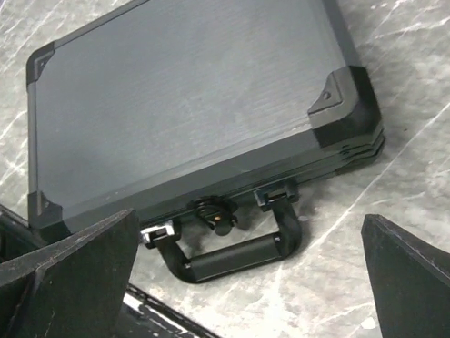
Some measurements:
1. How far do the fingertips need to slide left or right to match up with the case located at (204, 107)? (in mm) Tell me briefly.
Should be 43 millimetres left.
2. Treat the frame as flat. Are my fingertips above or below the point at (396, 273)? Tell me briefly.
In the frame, the fingertips are above the point at (396, 273).
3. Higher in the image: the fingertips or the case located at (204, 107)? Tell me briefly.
In the image, the case located at (204, 107) appears higher than the fingertips.
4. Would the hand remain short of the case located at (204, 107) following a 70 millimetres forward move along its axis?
yes
